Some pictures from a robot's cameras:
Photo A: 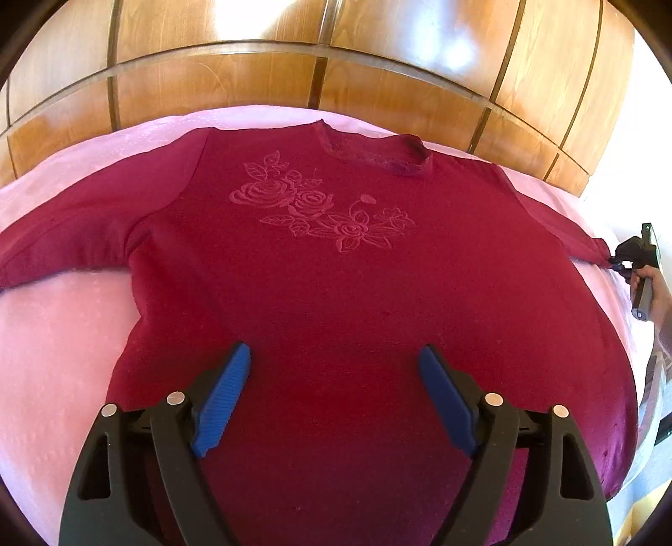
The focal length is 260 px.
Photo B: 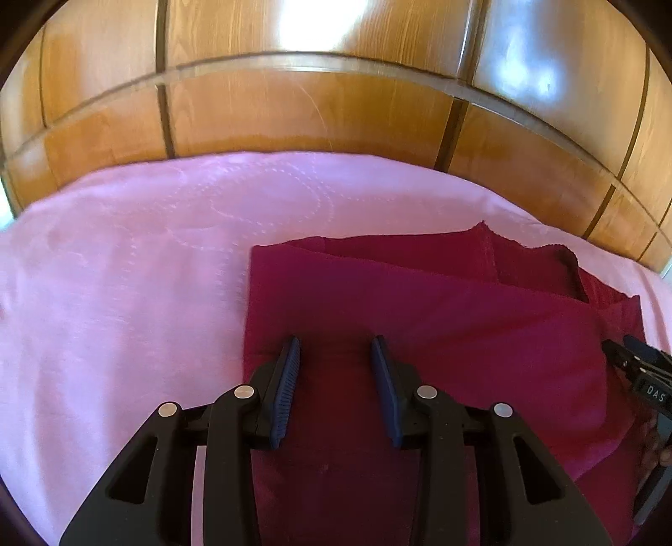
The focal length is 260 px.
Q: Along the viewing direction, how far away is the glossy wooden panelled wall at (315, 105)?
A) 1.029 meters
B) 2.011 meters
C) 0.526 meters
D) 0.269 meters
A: D
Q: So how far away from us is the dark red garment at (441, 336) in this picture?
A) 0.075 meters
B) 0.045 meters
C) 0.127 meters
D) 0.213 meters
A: C
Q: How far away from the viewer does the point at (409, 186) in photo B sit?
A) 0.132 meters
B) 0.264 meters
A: B
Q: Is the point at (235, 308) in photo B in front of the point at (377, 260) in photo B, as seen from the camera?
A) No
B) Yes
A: B
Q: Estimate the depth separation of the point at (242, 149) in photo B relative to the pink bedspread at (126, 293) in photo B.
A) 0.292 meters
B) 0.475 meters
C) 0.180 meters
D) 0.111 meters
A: C
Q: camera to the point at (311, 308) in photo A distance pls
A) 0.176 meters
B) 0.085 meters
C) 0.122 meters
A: C
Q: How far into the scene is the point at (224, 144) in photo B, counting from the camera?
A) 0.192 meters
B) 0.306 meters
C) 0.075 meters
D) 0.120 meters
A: B
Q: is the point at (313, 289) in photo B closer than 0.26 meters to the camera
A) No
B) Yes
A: B
